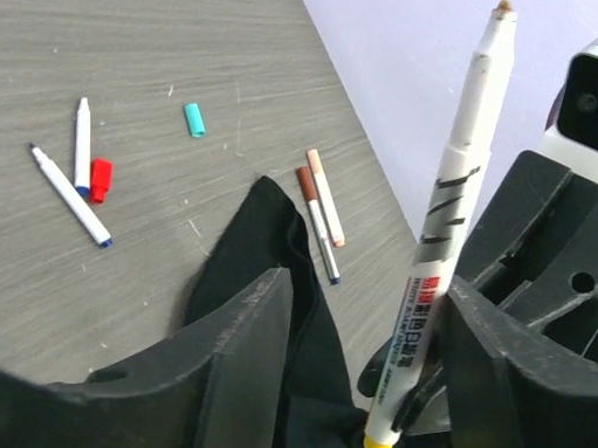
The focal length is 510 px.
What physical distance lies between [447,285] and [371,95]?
2.264ft

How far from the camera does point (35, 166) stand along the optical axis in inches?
14.74

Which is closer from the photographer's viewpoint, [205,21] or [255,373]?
[255,373]

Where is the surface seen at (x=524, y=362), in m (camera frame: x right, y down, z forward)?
(0.036, 0.022, 0.076)

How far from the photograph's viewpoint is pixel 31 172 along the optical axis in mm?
371

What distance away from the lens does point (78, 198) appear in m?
0.382

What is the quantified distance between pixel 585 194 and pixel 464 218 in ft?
0.351

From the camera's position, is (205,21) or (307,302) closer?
(307,302)

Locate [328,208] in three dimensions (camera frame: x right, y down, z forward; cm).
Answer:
(3.6, -1.8, 60.2)

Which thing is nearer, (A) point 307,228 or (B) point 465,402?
(B) point 465,402

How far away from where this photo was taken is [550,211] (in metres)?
0.188

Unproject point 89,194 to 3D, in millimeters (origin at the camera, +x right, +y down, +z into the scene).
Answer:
(-151, -21, 393)

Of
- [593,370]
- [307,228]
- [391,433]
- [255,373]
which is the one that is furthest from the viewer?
[307,228]

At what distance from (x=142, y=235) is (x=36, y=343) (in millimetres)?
111

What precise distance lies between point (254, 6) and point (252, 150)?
0.219 metres

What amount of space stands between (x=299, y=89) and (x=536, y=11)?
32.4 centimetres

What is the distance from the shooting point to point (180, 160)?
0.473 metres

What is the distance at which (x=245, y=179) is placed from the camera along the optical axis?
1.724 ft

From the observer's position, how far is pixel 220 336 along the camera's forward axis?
0.095 meters

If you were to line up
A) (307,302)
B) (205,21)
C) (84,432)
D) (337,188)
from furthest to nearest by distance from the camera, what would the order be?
(337,188) → (205,21) → (307,302) → (84,432)

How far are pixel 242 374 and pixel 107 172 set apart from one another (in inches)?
13.71

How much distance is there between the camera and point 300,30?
2.332 ft

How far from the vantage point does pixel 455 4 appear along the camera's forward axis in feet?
2.188
